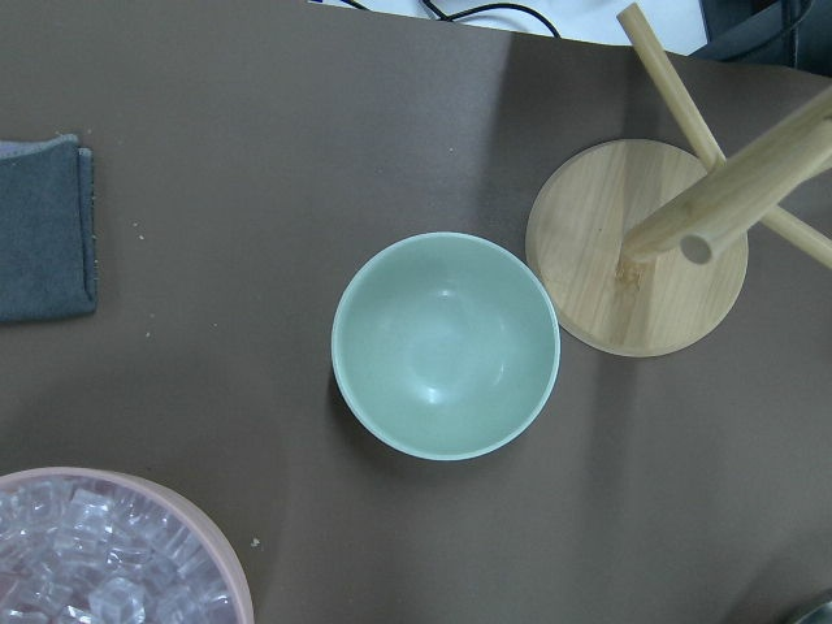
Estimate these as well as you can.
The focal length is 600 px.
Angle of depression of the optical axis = 83°
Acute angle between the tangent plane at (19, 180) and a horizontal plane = 2°
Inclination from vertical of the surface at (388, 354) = 62°
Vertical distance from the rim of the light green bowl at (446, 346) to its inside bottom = 5 cm
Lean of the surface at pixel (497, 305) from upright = 38°
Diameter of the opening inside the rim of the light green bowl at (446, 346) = 13 cm
